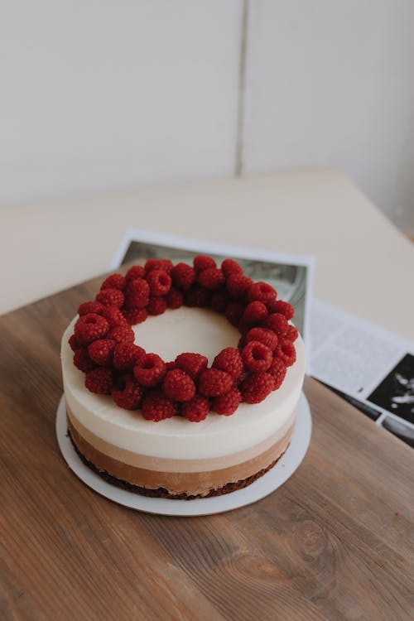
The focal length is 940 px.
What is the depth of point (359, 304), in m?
0.970
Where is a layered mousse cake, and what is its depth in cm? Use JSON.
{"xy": [182, 378], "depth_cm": 66.1}
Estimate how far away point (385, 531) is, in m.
0.701
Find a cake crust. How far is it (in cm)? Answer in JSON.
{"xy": [164, 490], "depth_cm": 71.4}
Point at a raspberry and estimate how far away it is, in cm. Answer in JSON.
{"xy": [127, 392], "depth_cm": 67.1}
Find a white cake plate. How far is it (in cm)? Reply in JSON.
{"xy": [195, 504], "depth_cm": 71.3}
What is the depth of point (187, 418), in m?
0.675
